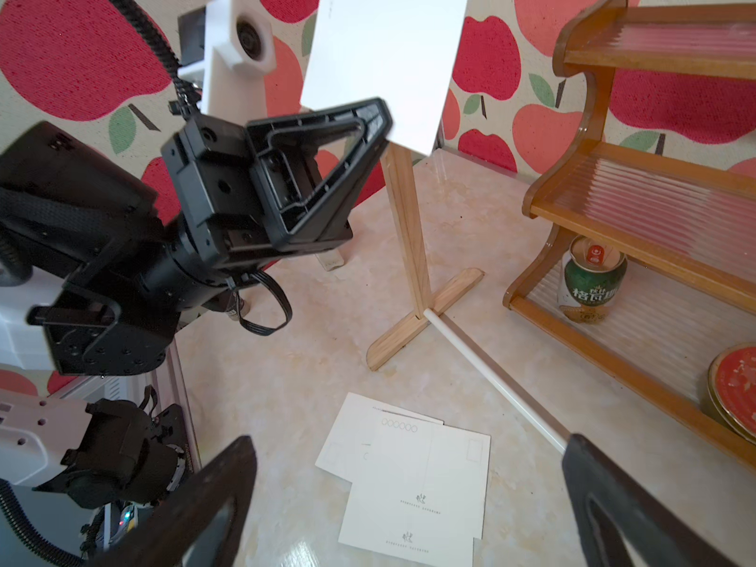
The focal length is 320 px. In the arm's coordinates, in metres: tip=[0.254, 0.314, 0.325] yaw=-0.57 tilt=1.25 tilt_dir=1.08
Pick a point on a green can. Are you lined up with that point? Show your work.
Green can: pixel (594, 264)
Where the gripper would land if it went straight down: (478, 561)
Gap right in the picture ~ 0.167 m
Gap up in the picture ~ 0.221 m
Picture right, in the arm's axes = (cos(yaw), sin(yaw)) = (cos(-0.57), sin(-0.57)) = (0.842, -0.540)
Picture up, in the arm's axes = (-sin(yaw), cos(yaw)) = (0.540, 0.842)
Move = gap right * picture right + gap up * picture up = 0.167 * (0.842, -0.540) + 0.221 * (0.540, 0.842) = (0.260, 0.096) m
New position = tip + move = (0.254, 0.314) + (0.260, 0.096) = (0.514, 0.410) m
Distance to move = sqrt(0.260**2 + 0.096**2) = 0.277 m
Lined up (within 0.02 m)? 0.277 >= 0.02, so no
